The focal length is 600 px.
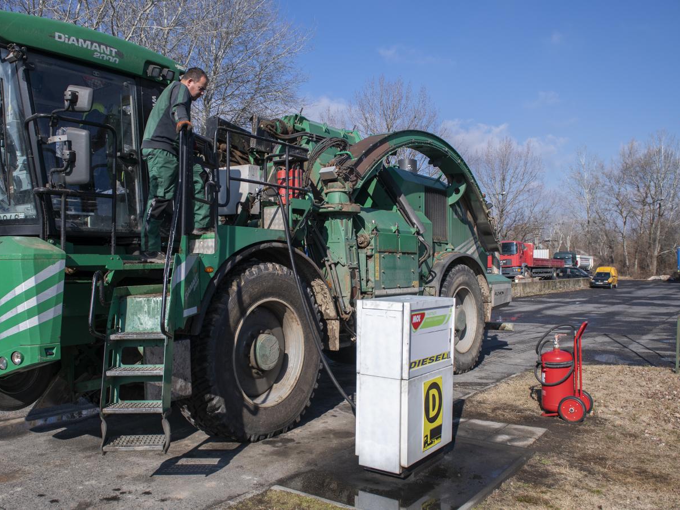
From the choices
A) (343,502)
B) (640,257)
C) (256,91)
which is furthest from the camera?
(640,257)

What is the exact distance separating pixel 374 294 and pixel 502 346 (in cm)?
606

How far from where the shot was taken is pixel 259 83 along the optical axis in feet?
73.8

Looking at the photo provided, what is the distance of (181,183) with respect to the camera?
4.58 metres

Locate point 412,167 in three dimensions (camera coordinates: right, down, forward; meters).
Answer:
(1.10, -1.34, 9.16)

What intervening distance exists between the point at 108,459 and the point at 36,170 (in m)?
2.46

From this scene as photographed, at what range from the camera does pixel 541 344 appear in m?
6.71

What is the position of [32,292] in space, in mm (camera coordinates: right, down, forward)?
(-2109, 255, 3971)

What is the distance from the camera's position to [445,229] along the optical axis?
9.64m

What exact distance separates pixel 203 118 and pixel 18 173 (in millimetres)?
16787

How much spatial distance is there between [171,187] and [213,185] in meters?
0.36

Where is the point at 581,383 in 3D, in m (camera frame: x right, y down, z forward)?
(2.54, 1.35, 6.44)

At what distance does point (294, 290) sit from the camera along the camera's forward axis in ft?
18.7

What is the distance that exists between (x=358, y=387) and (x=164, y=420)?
4.84 feet

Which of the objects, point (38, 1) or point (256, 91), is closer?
point (38, 1)

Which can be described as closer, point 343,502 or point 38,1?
point 343,502

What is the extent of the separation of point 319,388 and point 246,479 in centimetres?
344

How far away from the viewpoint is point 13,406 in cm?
484

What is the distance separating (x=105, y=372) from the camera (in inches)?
167

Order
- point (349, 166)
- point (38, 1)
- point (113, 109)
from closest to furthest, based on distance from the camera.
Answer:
point (113, 109) → point (349, 166) → point (38, 1)

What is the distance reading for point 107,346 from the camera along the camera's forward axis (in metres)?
4.32

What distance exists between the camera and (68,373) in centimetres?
481

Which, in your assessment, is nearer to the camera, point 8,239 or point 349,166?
point 8,239
